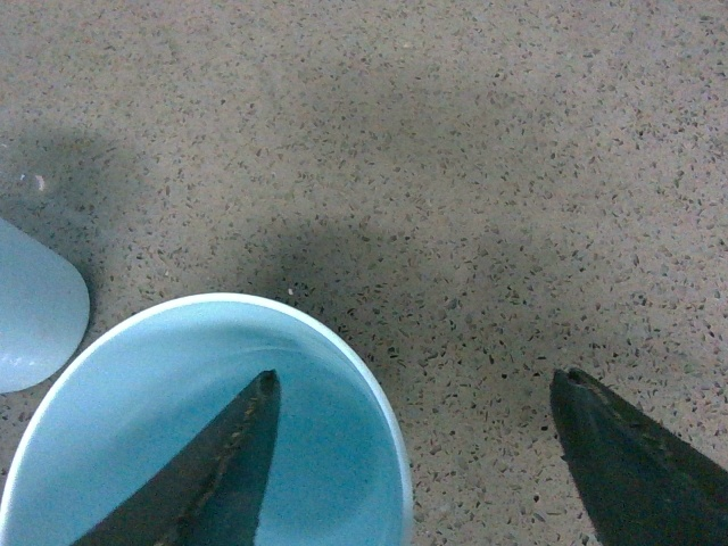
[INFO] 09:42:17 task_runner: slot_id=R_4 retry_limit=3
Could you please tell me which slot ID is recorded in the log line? The slot ID recorded is R_4.
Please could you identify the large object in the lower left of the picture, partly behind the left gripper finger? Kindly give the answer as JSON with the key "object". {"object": "light blue cup"}
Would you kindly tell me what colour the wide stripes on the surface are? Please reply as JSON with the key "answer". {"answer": "The surface has no wide stripes; it is greyish-brown with small dark speckles."}
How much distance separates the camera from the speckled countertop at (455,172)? 19.3 centimetres
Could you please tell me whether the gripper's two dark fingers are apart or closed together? Apart
